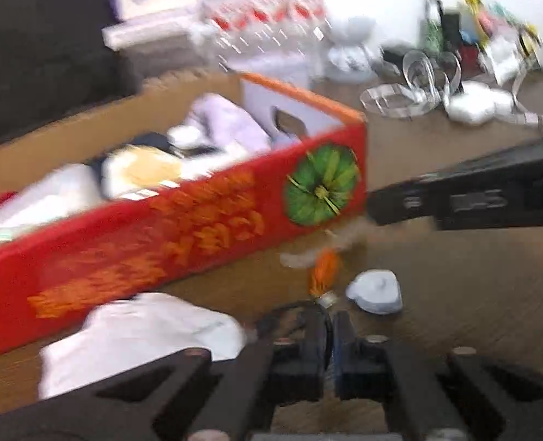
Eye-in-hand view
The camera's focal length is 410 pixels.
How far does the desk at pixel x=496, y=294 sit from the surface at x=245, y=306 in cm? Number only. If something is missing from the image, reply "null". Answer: 14.5
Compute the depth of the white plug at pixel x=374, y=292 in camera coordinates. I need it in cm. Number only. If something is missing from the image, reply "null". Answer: 21.4
